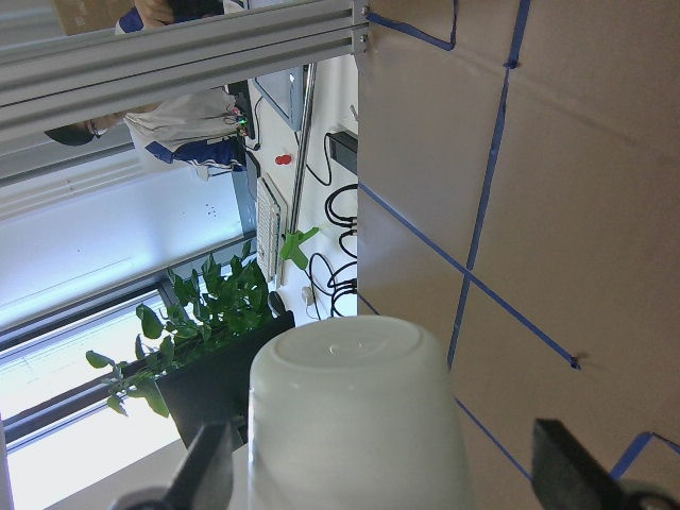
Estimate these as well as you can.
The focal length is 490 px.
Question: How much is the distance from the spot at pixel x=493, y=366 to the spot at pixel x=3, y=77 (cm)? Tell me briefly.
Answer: Roughly 59.8 cm.

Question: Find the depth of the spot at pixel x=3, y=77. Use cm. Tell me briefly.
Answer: Approximately 40.9 cm.

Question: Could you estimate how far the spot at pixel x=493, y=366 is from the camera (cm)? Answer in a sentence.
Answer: It's about 62.9 cm away.

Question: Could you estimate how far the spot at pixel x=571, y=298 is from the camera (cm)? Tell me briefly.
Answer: About 47.5 cm.

